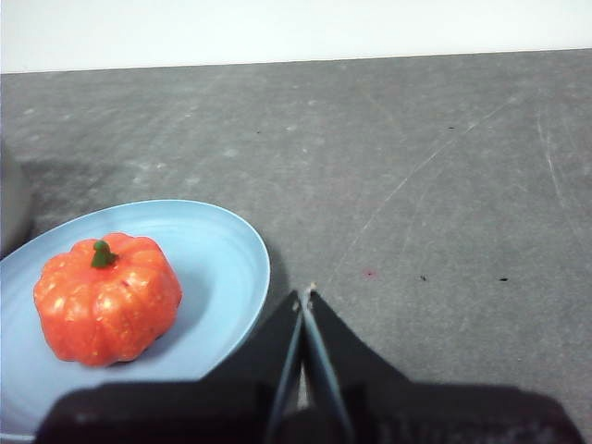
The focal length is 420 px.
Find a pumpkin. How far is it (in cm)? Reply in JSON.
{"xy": [107, 298], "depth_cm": 22.3}
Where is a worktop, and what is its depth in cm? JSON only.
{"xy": [444, 185], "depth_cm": 38.1}
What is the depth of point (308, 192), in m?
0.389
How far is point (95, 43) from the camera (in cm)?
74.9
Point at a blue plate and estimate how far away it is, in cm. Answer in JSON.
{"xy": [227, 268], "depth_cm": 30.8}
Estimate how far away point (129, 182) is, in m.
0.429
